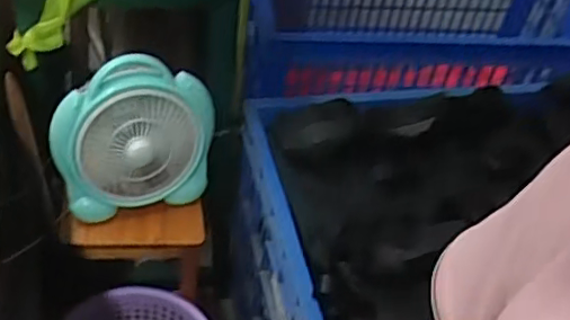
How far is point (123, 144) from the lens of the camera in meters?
0.905

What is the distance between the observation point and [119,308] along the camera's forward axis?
3.416ft

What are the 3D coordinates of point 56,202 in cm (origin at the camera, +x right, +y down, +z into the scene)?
(-37.2, 6.8, 100.6)

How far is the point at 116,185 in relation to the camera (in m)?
0.931

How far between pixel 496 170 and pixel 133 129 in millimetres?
541

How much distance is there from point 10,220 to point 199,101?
1.162ft

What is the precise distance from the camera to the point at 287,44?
50.50 inches

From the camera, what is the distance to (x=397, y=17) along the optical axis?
1957 mm

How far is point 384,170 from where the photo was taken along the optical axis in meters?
1.002

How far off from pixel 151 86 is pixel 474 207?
19.23 inches

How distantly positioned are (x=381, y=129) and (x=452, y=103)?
0.154 meters

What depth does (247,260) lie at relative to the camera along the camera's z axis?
124.1 cm

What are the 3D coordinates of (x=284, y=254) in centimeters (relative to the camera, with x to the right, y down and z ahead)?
(-0.4, 13.4, 92.9)

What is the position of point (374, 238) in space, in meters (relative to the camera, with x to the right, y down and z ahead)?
(0.118, 0.110, 0.930)

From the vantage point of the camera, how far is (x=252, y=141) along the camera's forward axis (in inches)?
44.17

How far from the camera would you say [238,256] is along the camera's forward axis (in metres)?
1.298
